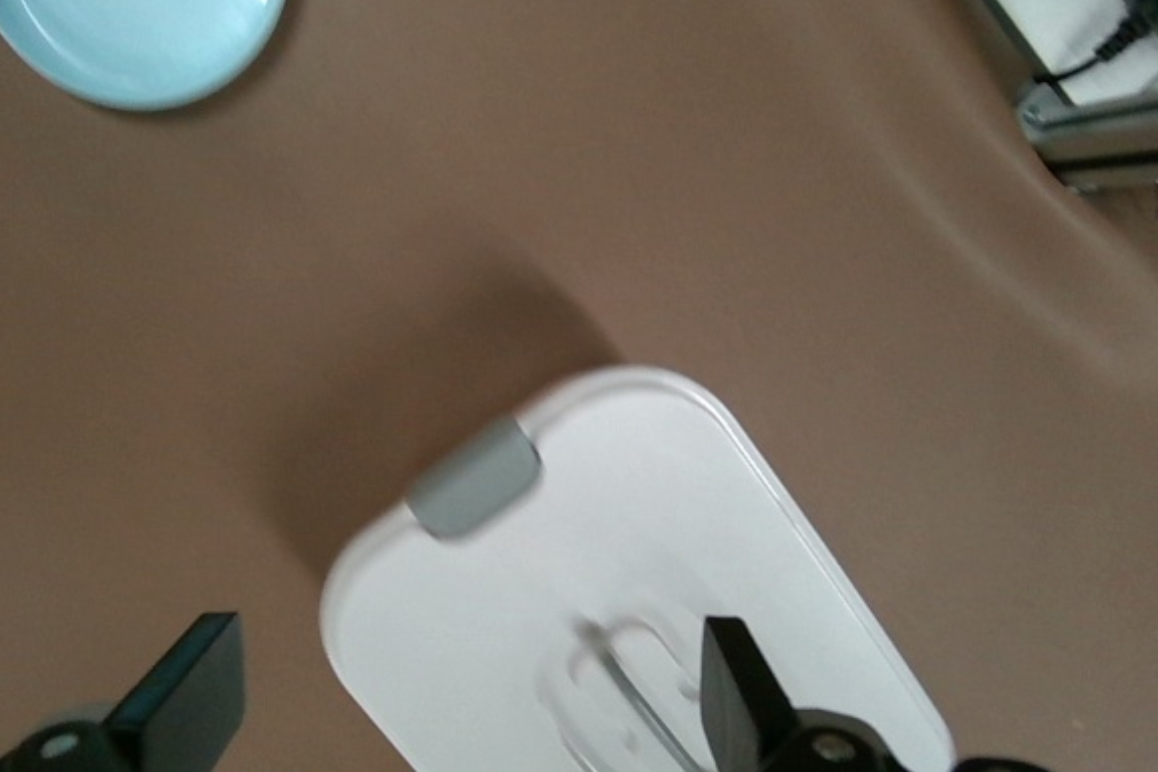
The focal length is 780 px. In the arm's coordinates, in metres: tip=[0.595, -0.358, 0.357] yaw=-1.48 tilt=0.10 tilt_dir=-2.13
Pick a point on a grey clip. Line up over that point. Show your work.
Grey clip: pixel (473, 479)
Where the gripper would land: (463, 379)
Error right in the picture ≈ 0.003 m
Error up in the picture ≈ -0.021 m
Picture right, in the arm's axes = (cos(yaw), sin(yaw)) = (cos(-1.48), sin(-1.48)) = (0.091, -0.996)
Picture up, in the arm's axes = (-sin(yaw), cos(yaw)) = (0.996, 0.091)
Move = error right × picture right + error up × picture up = 0.003 × (0.091, -0.996) + (-0.021) × (0.996, 0.091) = (-0.021, -0.005) m
Goal = tip + move = (0.595, -0.358) + (-0.021, -0.005) = (0.574, -0.363) m
Length of the move = √((-0.021)² + (-0.005)²) = 0.022 m
Lined up before the move (within 0.02 m)? 0.022 ≥ 0.02, so no
